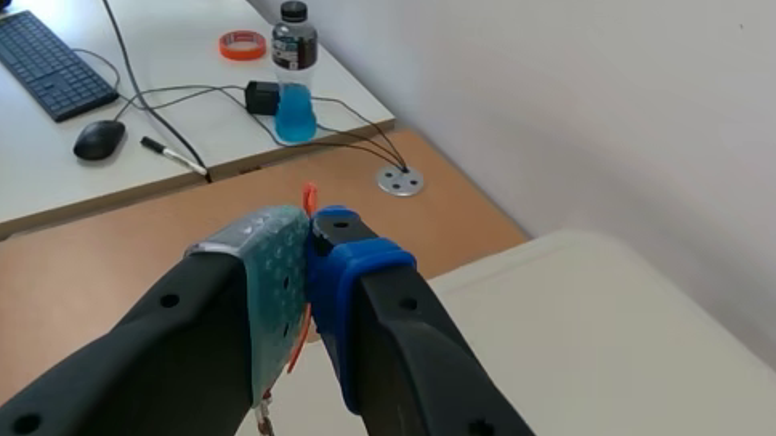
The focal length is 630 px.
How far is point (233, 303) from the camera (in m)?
0.099
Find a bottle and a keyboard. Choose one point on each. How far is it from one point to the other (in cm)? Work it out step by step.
Bottle: pixel (297, 42), depth ≈ 91.8 cm
Keyboard: pixel (32, 53), depth ≈ 116.7 cm
Gap in the image plane ≈ 52.8 cm
Depth gap = 116.7 − 91.8 = 24.9 cm
Distance = √(gap in the image plane² + depth gap²) = √(52.8² + 24.9²) = 58.4 cm
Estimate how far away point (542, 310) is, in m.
0.522
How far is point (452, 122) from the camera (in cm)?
99.6
